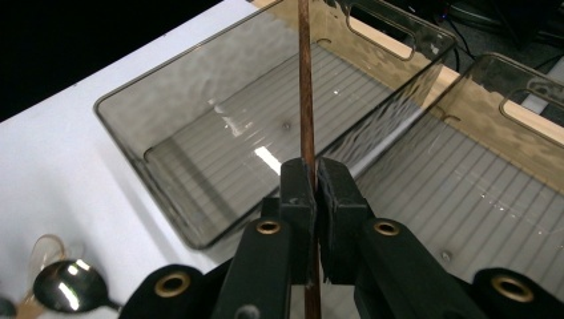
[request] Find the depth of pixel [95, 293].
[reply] ~21.6cm.
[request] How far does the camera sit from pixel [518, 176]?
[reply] ~25.1cm.
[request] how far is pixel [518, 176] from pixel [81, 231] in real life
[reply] ~38.5cm.
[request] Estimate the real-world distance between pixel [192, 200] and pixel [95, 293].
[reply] ~9.8cm.
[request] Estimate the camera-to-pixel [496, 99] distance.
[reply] ~24.5cm.
